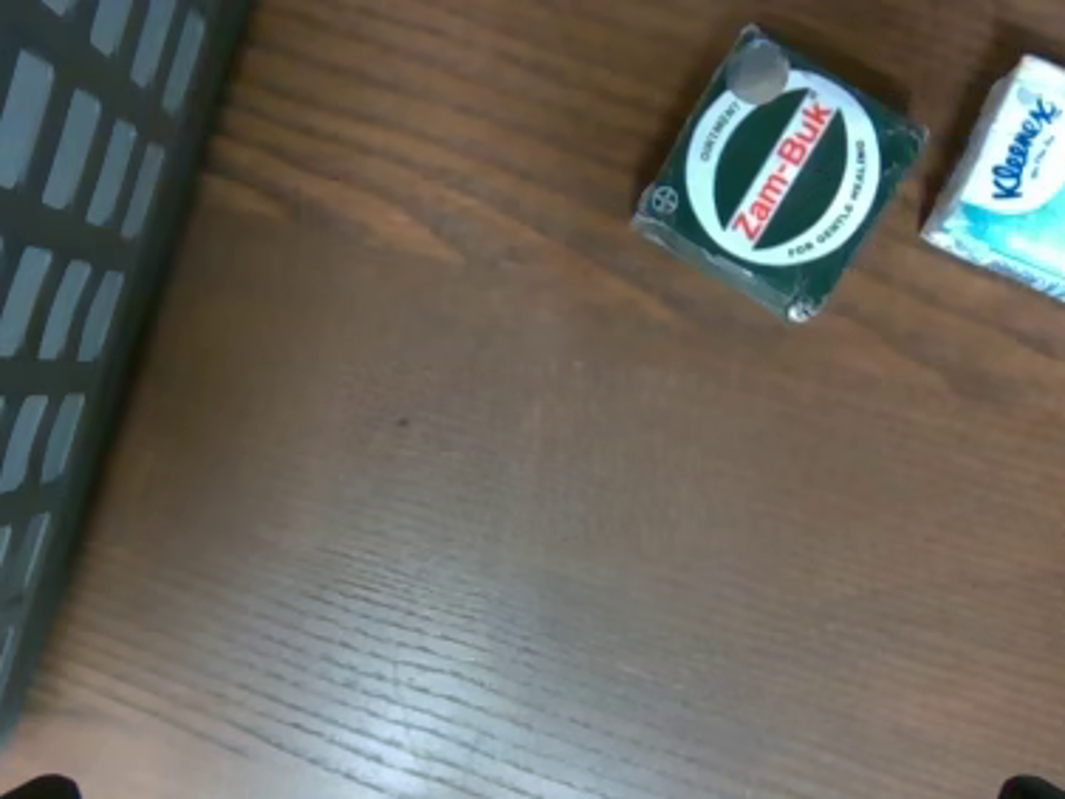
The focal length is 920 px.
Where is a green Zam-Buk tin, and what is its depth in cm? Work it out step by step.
Location: (766, 196)
Edges: (719, 274), (835, 83)
Apparent span = √((835 - 719)² + (274 - 83)²) = 223 px
Actual span ≈ 6.2 cm
Depth = focal length · actual span / apparent span = 920 · 6.2 / 223 = 25.6 cm
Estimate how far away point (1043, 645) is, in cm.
30.0
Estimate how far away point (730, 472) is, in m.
0.300
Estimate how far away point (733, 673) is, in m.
0.306
